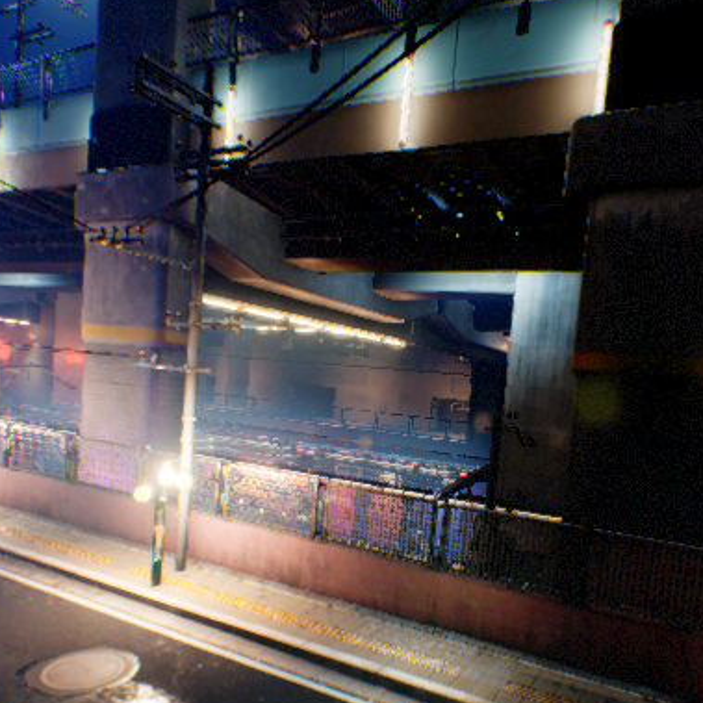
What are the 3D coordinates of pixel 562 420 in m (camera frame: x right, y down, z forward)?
(7.33, 2.40, 19.62)

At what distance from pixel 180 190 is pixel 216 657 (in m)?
11.7

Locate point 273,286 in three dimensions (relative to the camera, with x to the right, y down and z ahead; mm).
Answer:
(-2378, -1936, 19996)

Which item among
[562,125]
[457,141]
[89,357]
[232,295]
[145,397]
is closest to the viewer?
[562,125]

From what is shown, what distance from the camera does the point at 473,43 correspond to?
1302cm

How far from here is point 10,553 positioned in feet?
42.8

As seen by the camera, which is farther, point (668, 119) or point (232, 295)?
point (232, 295)

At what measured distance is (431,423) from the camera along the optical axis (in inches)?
2294

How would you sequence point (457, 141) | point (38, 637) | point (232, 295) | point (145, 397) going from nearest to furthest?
point (38, 637)
point (457, 141)
point (145, 397)
point (232, 295)

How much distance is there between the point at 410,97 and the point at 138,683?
12296 mm

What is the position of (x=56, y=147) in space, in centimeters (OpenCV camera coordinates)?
(-884, -601, 2036)

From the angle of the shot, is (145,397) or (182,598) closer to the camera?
(182,598)

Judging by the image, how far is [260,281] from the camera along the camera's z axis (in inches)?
753

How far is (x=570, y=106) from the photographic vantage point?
38.8ft

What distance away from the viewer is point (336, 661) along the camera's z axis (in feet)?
28.0

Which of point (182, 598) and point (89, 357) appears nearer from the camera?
point (182, 598)

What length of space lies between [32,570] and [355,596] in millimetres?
6707

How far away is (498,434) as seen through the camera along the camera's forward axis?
1165 centimetres

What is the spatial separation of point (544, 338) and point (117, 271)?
13394 millimetres

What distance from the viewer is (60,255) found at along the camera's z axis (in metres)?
25.8

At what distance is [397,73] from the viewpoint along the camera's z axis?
1395cm

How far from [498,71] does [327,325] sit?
13813 millimetres

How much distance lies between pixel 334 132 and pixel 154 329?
6.79 m
